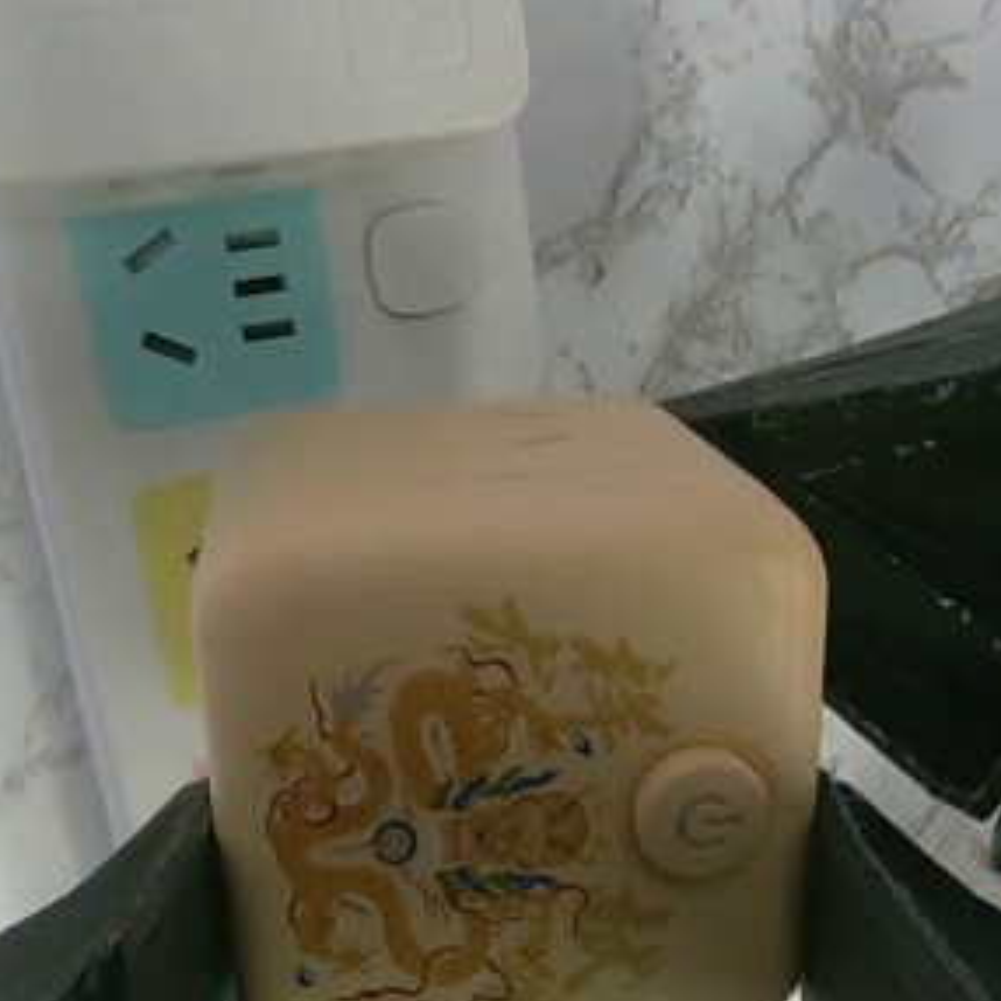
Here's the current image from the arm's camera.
From the camera's view, to reach the beige plug, which way must the socket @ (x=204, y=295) travel horizontally?
Answer:
right
In the image, to move the beige plug to the socket, is the direction down or up?
Answer:
up
The socket is the goal; which way does the beige plug move relative to the camera: farther or closer?
Answer:
farther
Does the socket come in narrower than 20 mm? Yes or no?
Answer:
no
